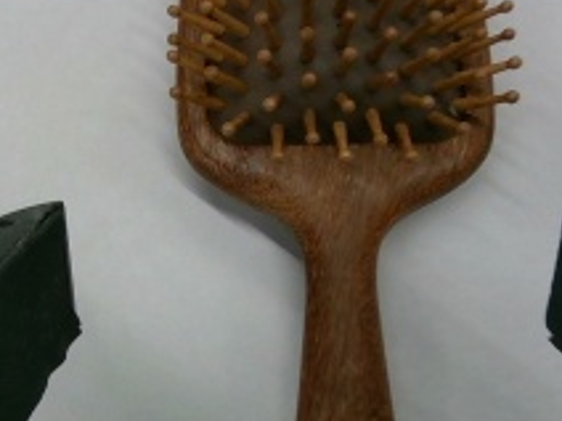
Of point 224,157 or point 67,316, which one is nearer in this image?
point 67,316

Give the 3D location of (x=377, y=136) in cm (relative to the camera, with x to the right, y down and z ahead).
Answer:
(2.3, -1.8, 14.1)

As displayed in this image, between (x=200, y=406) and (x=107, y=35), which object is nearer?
(x=200, y=406)

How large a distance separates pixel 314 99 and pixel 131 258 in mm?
64

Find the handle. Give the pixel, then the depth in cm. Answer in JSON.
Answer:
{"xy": [343, 353], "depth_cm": 13.2}

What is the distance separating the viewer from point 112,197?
157mm

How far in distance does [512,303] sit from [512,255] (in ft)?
0.04

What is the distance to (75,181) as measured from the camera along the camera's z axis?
0.16 m

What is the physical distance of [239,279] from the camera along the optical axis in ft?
0.50

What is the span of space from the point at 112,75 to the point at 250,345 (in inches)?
3.41

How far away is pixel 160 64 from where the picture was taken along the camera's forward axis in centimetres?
16.7

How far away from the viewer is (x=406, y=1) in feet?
0.46

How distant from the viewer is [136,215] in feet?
0.51

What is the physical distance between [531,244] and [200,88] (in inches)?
3.80

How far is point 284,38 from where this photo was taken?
0.14 metres

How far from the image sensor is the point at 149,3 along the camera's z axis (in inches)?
6.76

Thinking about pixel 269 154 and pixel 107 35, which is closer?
pixel 269 154

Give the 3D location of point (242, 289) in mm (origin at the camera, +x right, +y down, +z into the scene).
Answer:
(-10, 21, 151)
